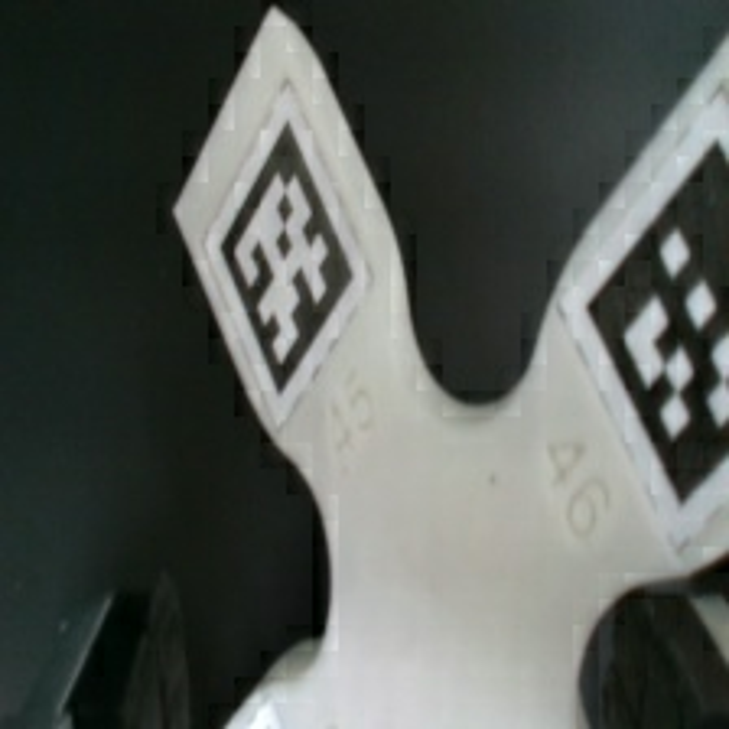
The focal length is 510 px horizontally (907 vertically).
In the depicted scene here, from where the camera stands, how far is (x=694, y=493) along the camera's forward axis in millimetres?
71

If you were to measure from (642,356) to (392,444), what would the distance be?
3.8cm

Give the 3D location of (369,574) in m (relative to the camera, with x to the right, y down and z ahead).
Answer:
(0.000, 0.021, 0.089)

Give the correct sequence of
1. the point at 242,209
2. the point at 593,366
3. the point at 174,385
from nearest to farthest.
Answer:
the point at 593,366 < the point at 242,209 < the point at 174,385

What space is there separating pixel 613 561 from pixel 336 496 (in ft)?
0.145

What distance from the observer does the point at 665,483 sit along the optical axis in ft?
0.236

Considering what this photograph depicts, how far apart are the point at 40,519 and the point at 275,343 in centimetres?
7.3

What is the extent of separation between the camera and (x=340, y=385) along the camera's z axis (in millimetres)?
90

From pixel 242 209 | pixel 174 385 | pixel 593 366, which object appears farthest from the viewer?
pixel 174 385

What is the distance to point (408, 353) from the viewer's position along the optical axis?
8.6cm

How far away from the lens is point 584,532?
0.250 feet

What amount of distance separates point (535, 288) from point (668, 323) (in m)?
0.020

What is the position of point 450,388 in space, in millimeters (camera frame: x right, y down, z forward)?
(14, 3, 90)

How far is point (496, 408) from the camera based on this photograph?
0.268 ft

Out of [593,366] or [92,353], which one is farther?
[92,353]

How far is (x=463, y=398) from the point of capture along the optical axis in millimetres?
89

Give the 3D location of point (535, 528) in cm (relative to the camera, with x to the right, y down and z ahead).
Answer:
(2.5, 1.5, 7.9)

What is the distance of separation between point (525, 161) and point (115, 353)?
0.095m

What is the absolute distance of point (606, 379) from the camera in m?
0.073

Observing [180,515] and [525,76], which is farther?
[180,515]

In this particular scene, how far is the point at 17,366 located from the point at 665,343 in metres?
0.140

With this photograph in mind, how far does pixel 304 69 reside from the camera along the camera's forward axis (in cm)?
8.9

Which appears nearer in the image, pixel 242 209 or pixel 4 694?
pixel 242 209
